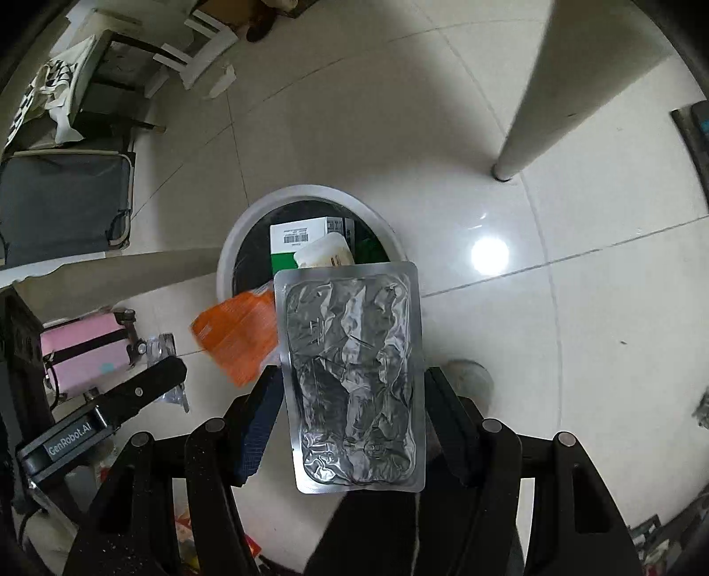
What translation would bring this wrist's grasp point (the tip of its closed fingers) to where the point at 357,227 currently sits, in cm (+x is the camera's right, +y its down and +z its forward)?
(0.4, -10.8, 13.8)

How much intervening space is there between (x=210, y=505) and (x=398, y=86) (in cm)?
62.5

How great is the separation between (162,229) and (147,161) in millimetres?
340

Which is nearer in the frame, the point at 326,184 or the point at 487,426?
the point at 487,426

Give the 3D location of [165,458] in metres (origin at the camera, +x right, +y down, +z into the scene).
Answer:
(-0.056, 0.048, 0.057)

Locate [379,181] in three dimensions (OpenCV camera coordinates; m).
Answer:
(0.051, -0.222, 0.481)

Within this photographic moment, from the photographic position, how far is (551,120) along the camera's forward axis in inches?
6.08

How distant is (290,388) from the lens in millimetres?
106

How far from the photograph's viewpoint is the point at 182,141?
2.097 ft

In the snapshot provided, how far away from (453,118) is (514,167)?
0.565ft

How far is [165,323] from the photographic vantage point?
792 mm

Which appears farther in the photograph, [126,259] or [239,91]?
[239,91]

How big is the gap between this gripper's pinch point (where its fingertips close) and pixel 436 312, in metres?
0.40

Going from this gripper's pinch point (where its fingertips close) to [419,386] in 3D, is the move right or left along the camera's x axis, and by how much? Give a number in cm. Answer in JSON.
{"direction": "right", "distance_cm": 2.6}

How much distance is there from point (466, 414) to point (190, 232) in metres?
0.81

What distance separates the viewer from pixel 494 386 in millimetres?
481

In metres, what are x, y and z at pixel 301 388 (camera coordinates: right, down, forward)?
(-0.021, 0.036, 0.105)

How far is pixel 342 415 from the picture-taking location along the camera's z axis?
10.3 centimetres

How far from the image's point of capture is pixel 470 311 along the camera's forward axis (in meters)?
0.47

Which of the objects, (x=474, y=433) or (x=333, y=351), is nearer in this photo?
(x=474, y=433)

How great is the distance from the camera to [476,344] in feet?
1.58

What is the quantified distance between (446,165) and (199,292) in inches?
27.40

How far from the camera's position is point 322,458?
0.10 m

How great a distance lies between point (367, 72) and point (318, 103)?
12.9 centimetres

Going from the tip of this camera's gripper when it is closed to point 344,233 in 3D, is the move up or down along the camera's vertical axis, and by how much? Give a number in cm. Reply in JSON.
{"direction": "up", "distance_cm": 10.4}

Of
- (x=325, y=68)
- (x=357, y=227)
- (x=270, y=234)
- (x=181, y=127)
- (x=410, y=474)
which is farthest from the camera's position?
(x=181, y=127)

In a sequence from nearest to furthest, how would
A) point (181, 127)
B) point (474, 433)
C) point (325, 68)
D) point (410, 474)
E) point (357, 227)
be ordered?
1. point (474, 433)
2. point (410, 474)
3. point (357, 227)
4. point (325, 68)
5. point (181, 127)
